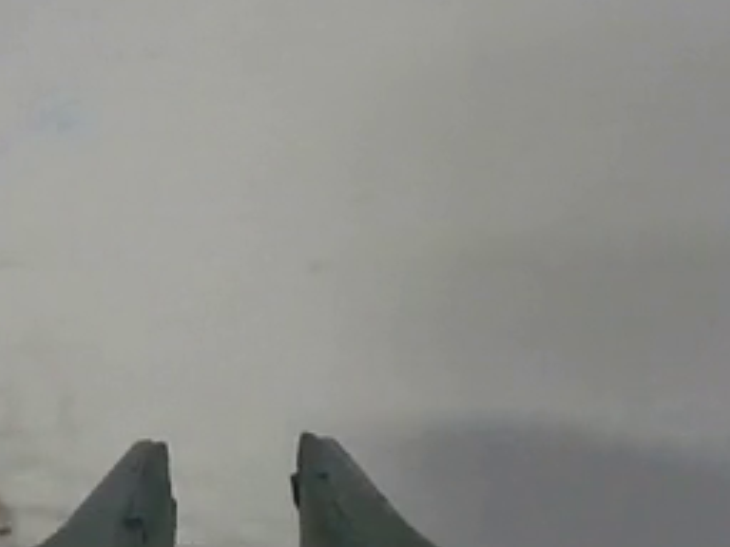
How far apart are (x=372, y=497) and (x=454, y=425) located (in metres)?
0.09

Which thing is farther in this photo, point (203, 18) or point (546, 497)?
point (203, 18)

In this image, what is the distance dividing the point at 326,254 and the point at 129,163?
2.24 inches

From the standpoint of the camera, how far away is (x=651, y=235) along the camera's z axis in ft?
0.64

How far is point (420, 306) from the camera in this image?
0.21m

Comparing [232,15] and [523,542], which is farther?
[232,15]

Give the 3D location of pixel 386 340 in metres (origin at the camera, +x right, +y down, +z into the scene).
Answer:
(0.004, 0.013, 0.214)

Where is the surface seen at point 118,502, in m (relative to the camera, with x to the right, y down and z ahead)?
(-0.026, 0.025, 0.116)

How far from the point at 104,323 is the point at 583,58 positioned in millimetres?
116

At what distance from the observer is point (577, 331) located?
0.20m

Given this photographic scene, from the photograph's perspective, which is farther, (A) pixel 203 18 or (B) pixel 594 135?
(A) pixel 203 18

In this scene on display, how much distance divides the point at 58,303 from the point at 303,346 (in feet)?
0.22

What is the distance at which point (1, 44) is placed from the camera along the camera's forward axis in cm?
27.5

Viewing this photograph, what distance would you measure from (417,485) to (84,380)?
84 mm

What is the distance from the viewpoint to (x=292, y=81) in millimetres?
233

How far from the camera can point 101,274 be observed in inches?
9.77

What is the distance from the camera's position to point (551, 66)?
20.8 cm

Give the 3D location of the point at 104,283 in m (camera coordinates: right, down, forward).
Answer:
(-0.059, 0.002, 0.247)

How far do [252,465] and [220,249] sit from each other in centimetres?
4.6

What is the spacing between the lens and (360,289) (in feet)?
0.72

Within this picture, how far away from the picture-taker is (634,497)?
19.0 centimetres
